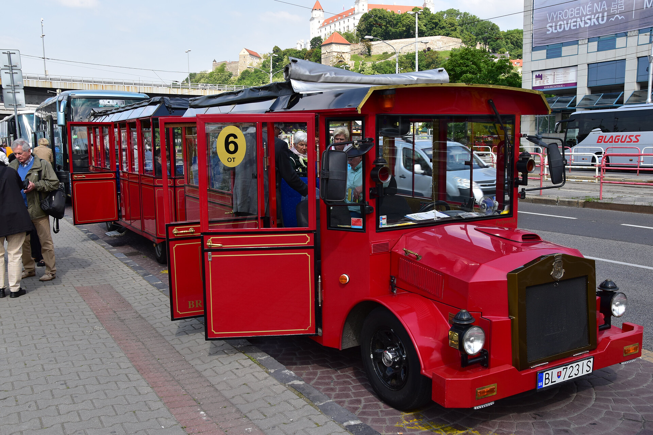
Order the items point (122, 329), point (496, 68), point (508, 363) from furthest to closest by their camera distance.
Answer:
point (496, 68) > point (122, 329) > point (508, 363)

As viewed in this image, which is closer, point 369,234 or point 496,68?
point 369,234

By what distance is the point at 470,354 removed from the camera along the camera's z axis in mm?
3254

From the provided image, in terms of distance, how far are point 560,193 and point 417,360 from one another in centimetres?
1507

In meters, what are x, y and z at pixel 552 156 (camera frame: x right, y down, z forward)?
(1.90, -0.52, 4.42)

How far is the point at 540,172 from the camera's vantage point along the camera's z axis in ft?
64.4

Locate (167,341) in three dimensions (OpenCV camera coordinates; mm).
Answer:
(-1616, 1266, 5348)

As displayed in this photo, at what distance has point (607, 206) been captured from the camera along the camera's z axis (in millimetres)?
14188

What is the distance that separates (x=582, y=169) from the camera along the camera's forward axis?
874 inches

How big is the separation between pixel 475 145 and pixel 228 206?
2265 mm

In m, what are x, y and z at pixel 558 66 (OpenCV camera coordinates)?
(17.71, -11.58, 40.12)

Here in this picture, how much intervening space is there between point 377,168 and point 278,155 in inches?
49.0

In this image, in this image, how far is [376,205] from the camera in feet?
13.1

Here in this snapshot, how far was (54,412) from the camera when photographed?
382cm

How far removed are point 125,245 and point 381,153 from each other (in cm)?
797

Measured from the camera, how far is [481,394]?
3213 mm

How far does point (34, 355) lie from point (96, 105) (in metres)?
13.7

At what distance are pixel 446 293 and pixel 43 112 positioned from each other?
20249 millimetres

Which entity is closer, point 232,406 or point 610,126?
point 232,406

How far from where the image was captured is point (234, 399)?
407cm

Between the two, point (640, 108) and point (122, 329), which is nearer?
point (122, 329)

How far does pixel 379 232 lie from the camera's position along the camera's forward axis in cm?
404

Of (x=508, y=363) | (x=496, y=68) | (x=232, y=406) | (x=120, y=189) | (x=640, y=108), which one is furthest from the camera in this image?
(x=496, y=68)
